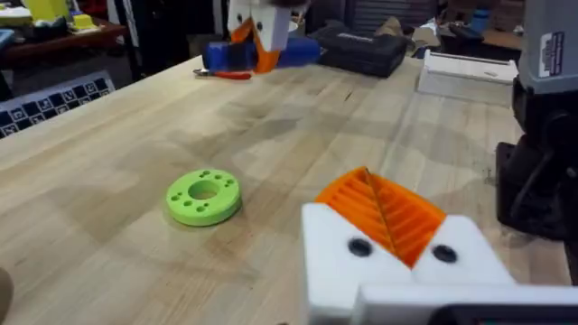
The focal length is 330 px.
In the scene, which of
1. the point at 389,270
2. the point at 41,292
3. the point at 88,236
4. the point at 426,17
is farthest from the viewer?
the point at 426,17

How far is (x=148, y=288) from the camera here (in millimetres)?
316

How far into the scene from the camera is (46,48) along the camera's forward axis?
125.3 centimetres

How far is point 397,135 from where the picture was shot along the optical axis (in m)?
0.561

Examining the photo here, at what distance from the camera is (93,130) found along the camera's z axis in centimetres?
54.7

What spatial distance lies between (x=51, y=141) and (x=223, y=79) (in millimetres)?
353

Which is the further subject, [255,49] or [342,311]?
[255,49]

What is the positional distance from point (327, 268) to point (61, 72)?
3.860 m

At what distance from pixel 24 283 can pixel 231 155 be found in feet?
0.916

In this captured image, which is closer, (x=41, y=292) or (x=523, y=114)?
(x=41, y=292)

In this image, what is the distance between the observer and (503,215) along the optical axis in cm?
39.9

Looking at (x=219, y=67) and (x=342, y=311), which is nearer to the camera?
(x=342, y=311)

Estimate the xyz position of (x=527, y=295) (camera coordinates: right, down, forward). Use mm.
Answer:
(62, 33, 84)

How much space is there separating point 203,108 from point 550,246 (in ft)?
1.822

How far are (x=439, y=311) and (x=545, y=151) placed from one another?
1.275ft

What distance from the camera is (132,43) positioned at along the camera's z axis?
1728 mm

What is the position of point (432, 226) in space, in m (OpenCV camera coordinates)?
(0.057, 0.024, 0.129)

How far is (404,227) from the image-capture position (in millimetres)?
134

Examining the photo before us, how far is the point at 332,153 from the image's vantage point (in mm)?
511

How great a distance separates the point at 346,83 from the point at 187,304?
1.919 ft

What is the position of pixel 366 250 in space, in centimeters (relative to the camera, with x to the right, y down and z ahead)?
(2.7, 2.9, 11.3)

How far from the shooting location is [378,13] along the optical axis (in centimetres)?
167.2

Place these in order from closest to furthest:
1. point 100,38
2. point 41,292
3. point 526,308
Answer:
1. point 526,308
2. point 41,292
3. point 100,38
